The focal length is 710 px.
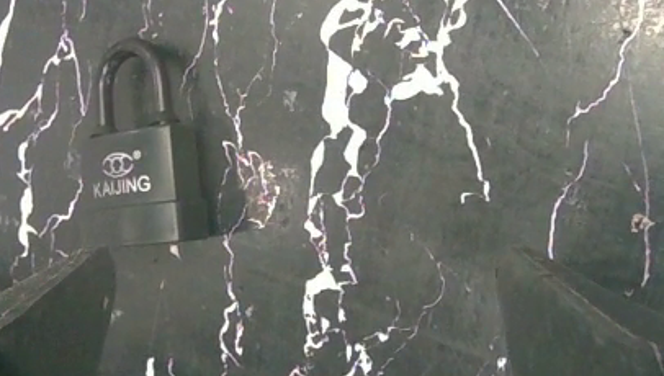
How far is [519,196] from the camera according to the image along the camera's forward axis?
0.238 metres

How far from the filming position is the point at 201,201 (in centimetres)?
29.2

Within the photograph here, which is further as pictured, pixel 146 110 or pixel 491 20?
pixel 146 110

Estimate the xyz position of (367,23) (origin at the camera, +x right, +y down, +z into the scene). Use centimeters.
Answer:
(1.3, -6.0, 25.9)

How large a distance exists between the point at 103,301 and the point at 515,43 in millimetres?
158

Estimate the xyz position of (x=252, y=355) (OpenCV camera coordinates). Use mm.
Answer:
(-33, 69, 294)

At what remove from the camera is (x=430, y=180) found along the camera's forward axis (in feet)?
0.827

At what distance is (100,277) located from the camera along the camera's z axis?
14.1 cm

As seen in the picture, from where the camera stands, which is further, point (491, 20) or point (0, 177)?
point (0, 177)

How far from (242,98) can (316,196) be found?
51 millimetres

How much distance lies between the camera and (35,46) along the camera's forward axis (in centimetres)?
34.3

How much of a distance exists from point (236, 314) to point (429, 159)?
107mm

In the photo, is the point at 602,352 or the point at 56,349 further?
the point at 56,349

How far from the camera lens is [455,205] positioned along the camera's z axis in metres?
0.249

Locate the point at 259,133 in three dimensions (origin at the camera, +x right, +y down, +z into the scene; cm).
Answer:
(-2.9, -2.2, 28.5)

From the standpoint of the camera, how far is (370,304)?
26.7 centimetres

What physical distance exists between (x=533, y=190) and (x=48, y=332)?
0.166 m

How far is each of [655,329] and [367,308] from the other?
179mm

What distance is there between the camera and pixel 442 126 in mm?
249

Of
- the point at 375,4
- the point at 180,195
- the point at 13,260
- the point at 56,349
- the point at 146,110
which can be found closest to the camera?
the point at 56,349

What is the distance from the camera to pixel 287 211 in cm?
28.2

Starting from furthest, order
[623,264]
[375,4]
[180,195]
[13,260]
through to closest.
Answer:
[13,260] → [180,195] → [375,4] → [623,264]

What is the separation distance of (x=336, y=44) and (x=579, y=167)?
9.8 centimetres
